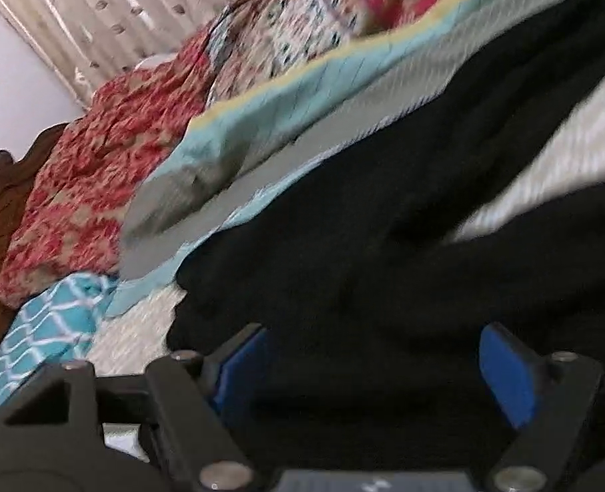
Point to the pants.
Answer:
(561, 260)

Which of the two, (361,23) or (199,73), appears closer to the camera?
(361,23)

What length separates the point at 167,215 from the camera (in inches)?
33.12

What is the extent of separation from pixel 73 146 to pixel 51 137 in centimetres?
18.0

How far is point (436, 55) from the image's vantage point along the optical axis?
491 millimetres

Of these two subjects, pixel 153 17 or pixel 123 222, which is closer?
pixel 123 222

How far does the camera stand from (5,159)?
1156 millimetres

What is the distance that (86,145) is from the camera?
109.9 cm

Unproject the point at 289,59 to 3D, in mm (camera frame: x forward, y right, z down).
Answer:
(670, -23, -261)

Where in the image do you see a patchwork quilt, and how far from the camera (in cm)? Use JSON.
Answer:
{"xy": [264, 7], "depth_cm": 83.9}

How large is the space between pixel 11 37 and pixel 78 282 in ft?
3.28

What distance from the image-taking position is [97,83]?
1.38m

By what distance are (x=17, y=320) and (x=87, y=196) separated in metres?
0.32

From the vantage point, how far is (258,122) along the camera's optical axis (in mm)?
669

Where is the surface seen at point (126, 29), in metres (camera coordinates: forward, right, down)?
(1.261, -0.518, -0.599)

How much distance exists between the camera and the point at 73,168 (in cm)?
108.9

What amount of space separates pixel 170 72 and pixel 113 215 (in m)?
0.34

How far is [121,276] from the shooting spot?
910 mm

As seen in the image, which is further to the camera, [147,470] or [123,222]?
[123,222]
